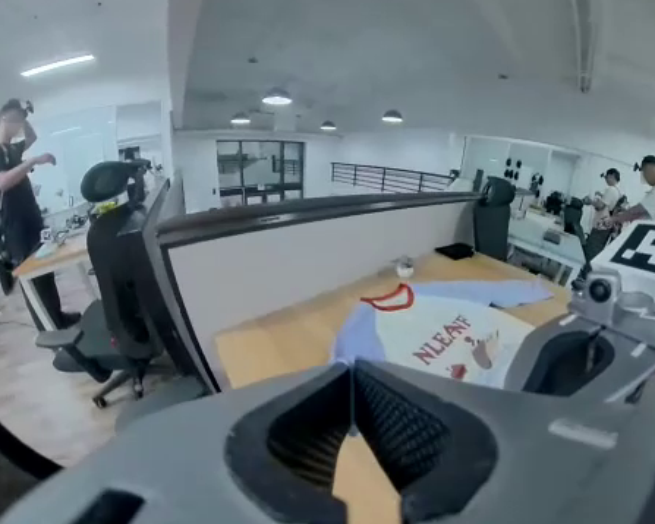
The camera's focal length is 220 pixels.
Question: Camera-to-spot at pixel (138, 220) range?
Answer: 19.9 inches

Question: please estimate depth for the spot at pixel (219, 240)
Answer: 17.3 inches

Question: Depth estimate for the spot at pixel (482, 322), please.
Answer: 20.8 inches

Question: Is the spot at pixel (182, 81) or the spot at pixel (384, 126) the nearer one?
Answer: the spot at pixel (182, 81)

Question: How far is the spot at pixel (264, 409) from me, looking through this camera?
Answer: 2.6 inches

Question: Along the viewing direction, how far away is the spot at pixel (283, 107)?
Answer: 200.7 inches

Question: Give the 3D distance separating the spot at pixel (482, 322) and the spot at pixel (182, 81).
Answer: 140.5 inches

